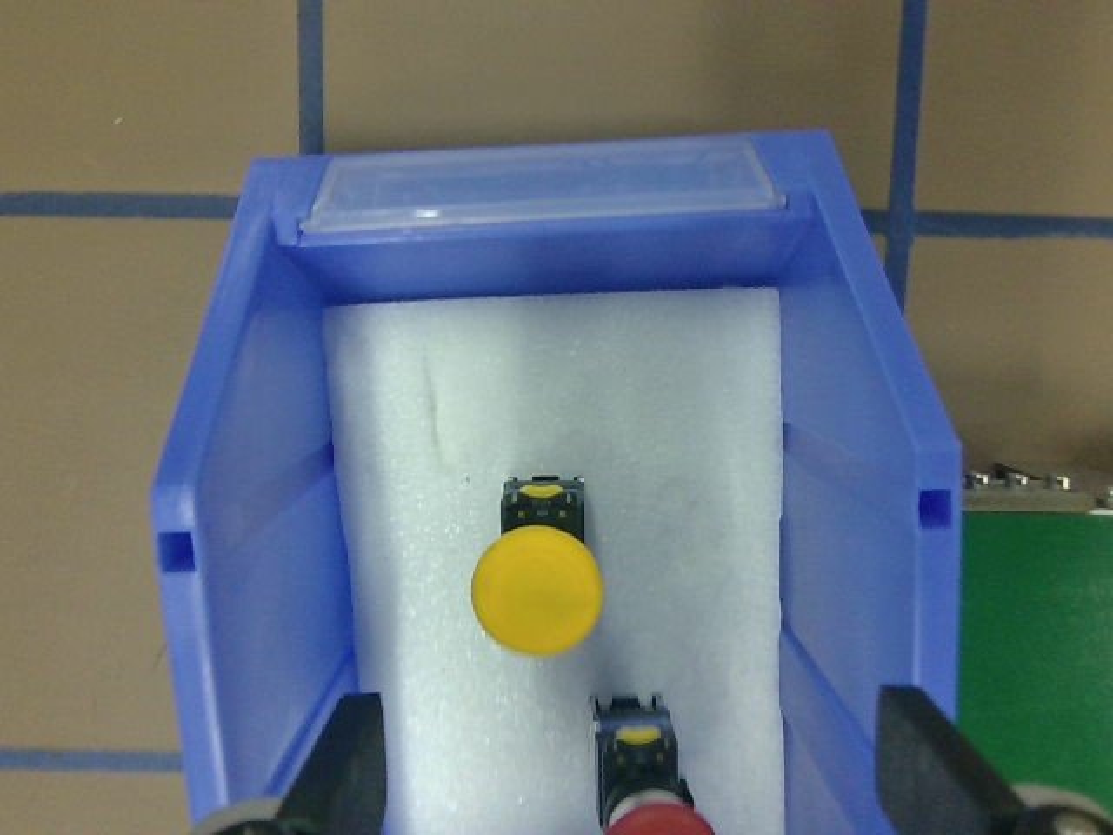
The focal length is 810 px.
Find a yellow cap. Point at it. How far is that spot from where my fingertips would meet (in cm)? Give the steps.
Where the fingertips would meet: pixel (623, 709), depth ≈ 16.0 cm
Yellow cap: pixel (534, 581), depth ≈ 23.2 cm
Ahead = object depth − fingertip depth = 23.2 − 16.0 = 7.2 cm
Right of the fingertips ≈ -2.0 cm
Down from the fingertips ≈ -1.1 cm
Straight-line distance = √(ahead² + right² + down²) = √(7.2² + (-2.0)² + (-1.1)²) = 7.6 cm
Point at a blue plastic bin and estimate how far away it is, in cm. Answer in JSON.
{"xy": [755, 209], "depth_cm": 25.8}
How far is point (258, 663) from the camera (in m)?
0.23
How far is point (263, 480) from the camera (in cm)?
24.3
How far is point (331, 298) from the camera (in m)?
0.29
